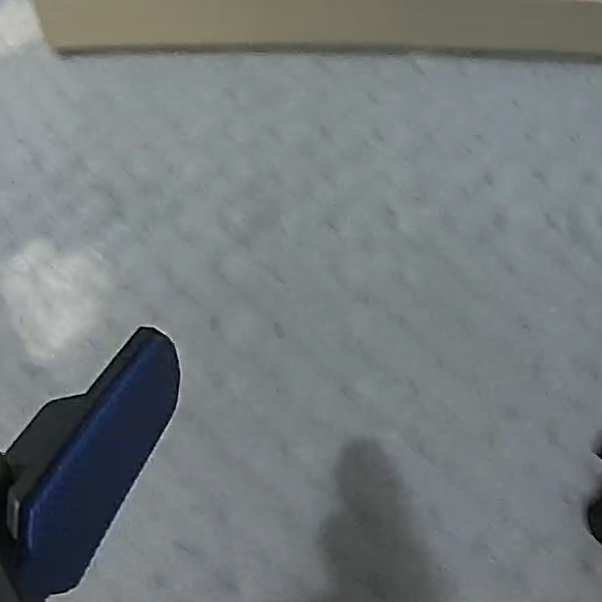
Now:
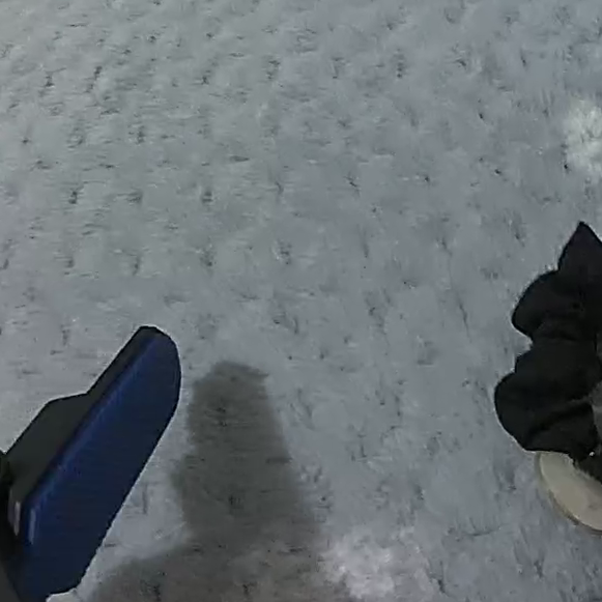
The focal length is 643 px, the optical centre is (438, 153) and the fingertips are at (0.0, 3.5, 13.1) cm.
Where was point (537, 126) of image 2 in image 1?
out of view
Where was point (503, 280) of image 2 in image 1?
[586, 415]
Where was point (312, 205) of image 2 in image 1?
[435, 348]
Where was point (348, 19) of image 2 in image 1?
[453, 174]
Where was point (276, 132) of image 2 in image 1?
[401, 280]
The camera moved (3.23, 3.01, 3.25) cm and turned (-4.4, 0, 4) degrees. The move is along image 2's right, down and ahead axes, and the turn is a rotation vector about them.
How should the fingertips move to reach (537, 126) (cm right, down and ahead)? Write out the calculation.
Match in image 1: out of view, so can't triangulate
Depth ≈ 17.0 cm
Right of the camera = (x − centre x) × depth ÷ focal length = (537 − 438) × 17.0 ÷ 643 = 2.6 cm
Down from the camera = (y − centre y) × depth ÷ focal length = (126 − 153) × 17.0 ÷ 643 = -0.7 cm
Offset = (right, down, depth) − fingertips = (2.6, -0.7, 17.0) − (0.0, 3.5, 13.1) = (2.6, -4.2, 3.9) cm
Between the fingers? no
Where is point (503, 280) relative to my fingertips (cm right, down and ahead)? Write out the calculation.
Match in image 1: (586, 415)
Lens distortion: too large to triangulate
Depth ≈ 14.1 cm
Right of the camera = (x − centre x) × depth ÷ focal length = (503 − 438) × 14.1 ÷ 643 = 1.4 cm
Down from the camera = (y − centre y) × depth ÷ focal length = (280 − 153) × 14.1 ÷ 643 = 2.8 cm
Offset = (right, down, depth) − fingertips = (1.4, 2.8, 14.1) − (0.0, 3.5, 13.1) = (1.4, -0.7, 1.0) cm
Between the fingers? maybe
